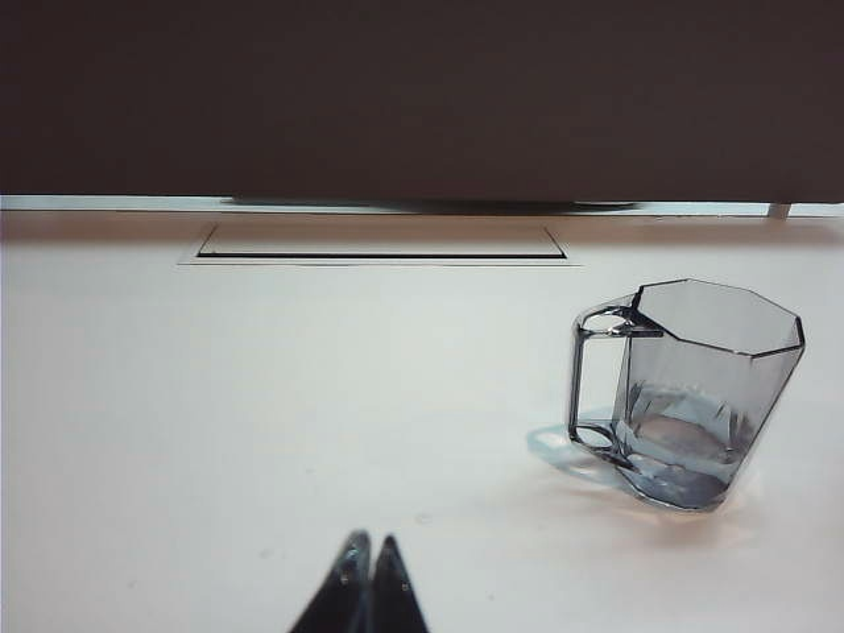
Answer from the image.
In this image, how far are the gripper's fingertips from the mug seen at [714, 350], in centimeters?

~21.9 centimeters

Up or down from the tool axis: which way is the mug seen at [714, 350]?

down

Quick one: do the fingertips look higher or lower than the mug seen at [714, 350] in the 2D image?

lower

